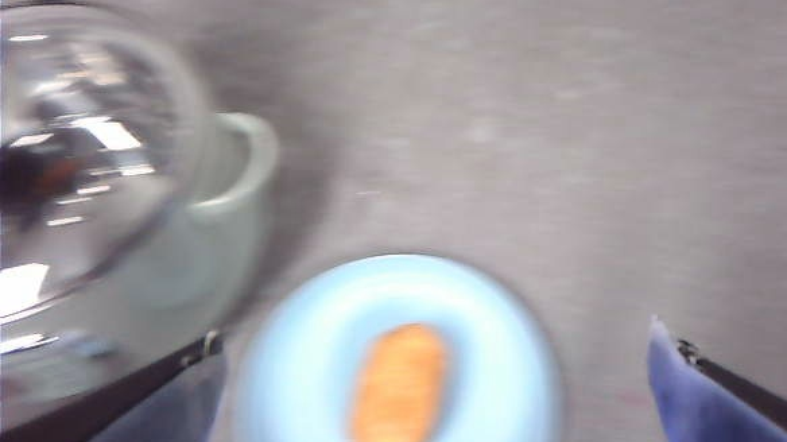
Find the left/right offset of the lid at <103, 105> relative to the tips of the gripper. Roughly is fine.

Left 25 cm.

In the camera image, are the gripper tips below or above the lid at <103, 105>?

Below.

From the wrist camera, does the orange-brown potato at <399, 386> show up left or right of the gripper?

Left.

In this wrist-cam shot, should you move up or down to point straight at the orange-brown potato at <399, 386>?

Down.

